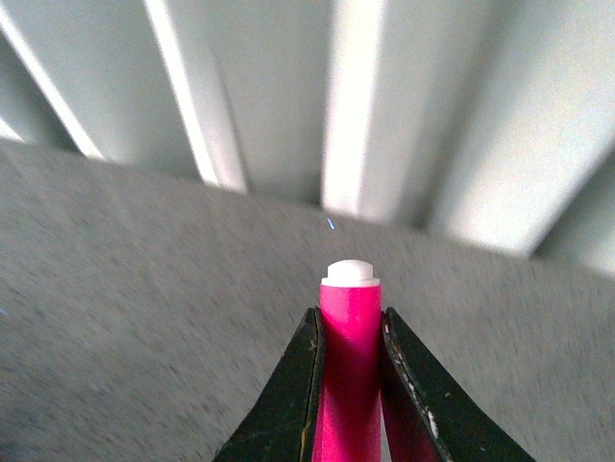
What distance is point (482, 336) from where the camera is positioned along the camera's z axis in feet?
0.864

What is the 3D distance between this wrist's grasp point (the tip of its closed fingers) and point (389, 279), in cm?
19.8

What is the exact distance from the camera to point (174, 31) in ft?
0.761

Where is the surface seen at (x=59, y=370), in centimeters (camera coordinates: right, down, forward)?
(-16.4, 8.8, 24.9)

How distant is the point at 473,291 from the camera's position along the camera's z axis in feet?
0.932

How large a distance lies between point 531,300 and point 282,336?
0.183 m

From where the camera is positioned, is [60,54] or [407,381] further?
[60,54]

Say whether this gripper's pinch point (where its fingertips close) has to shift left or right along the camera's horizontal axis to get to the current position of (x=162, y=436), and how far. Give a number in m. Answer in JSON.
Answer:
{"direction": "left", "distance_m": 0.094}

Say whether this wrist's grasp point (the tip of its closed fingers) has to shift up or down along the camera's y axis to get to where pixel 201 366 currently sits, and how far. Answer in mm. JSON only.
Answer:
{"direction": "down", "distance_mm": 63}

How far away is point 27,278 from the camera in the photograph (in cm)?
29.2

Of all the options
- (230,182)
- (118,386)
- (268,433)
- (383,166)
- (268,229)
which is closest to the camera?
(268,433)

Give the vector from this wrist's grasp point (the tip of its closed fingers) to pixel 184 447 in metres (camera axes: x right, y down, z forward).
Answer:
(-0.080, 0.101, 0.121)

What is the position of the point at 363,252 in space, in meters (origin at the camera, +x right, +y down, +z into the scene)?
(0.044, 0.013, 0.304)

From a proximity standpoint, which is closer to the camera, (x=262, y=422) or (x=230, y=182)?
(x=262, y=422)

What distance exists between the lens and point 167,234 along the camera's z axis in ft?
1.038

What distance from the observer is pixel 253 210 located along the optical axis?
1.085ft

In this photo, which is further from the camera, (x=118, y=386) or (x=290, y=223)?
(x=290, y=223)

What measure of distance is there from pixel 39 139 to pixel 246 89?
25.6cm

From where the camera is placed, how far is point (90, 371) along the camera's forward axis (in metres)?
0.249

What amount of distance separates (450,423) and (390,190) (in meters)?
0.260

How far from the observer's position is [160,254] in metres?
0.304

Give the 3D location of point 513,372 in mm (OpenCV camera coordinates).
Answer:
(134, 90, 248)

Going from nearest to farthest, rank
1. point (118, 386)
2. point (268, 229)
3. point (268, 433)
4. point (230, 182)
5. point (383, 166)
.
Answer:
1. point (268, 433)
2. point (118, 386)
3. point (383, 166)
4. point (268, 229)
5. point (230, 182)

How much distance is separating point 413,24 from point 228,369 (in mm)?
229

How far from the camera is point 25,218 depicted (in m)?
0.329

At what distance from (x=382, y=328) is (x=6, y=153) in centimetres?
44.3

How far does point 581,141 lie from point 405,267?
0.454ft
